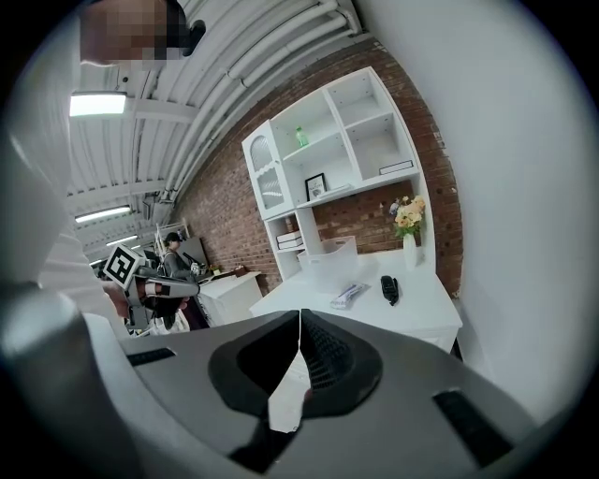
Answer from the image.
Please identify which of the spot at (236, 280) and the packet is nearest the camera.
The packet, it seems.
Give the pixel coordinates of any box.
(330, 254)
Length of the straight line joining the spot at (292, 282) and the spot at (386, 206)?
Estimated: 33.6in.
